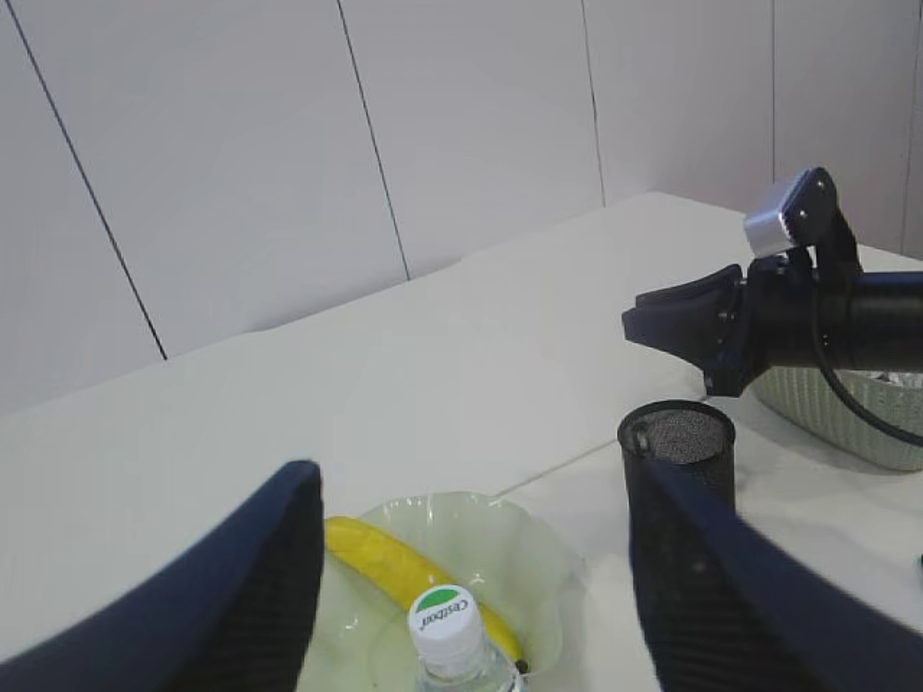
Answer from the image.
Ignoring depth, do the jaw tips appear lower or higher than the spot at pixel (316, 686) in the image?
Higher.
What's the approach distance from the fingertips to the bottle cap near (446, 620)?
14.5 cm.
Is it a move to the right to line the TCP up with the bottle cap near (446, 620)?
No.
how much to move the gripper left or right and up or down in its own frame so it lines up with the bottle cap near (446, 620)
Left: 1.0 cm / down: 16.3 cm.
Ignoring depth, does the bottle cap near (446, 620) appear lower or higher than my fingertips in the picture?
Lower.
